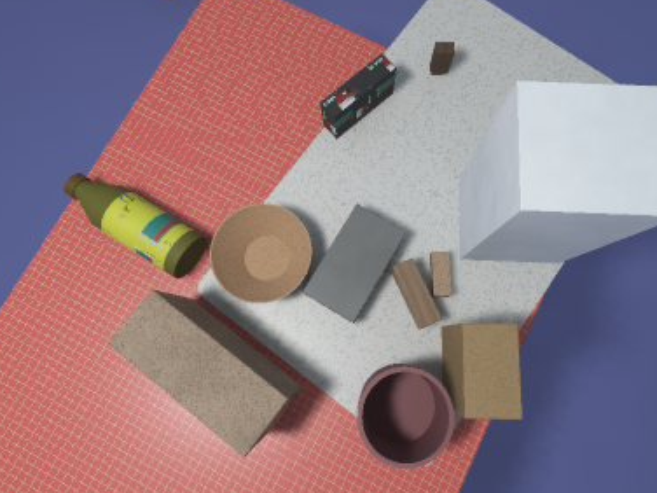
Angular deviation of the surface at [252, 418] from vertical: 90°
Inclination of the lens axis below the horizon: 79°
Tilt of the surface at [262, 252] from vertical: 90°
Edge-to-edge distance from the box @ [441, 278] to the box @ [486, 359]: 1.4 inches
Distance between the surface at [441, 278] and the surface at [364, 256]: 3.8 inches
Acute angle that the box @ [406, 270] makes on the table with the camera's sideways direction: 66°
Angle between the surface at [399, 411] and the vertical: 90°
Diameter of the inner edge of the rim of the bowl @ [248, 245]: 4.4 inches
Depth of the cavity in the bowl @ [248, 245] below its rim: 1.6 inches
